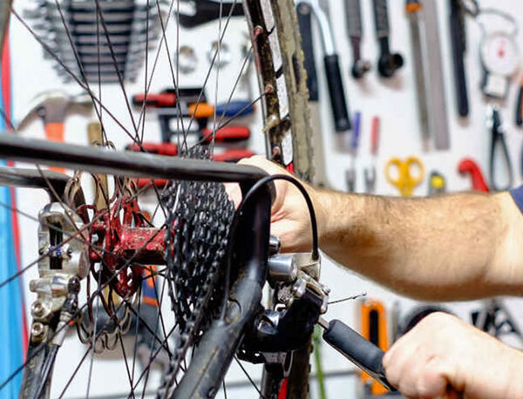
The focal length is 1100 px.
Between the pliers @ (494, 145) and the black cable housing @ (238, 216), the one closer to the camera is the black cable housing.
Out of the hanging hammer and the spot at (522, 55), the one further from the camera is the spot at (522, 55).
Along the camera's viewing axis, the bicycle chain is 0.92 m out.
